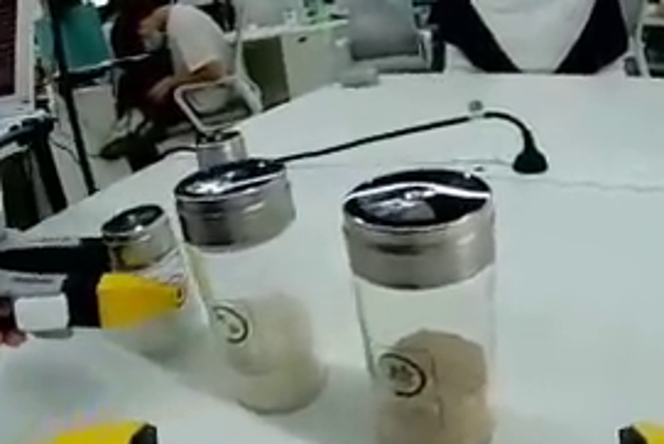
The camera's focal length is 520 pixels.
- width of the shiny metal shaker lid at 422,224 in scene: 5.0 cm
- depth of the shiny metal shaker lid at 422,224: 16.2 cm
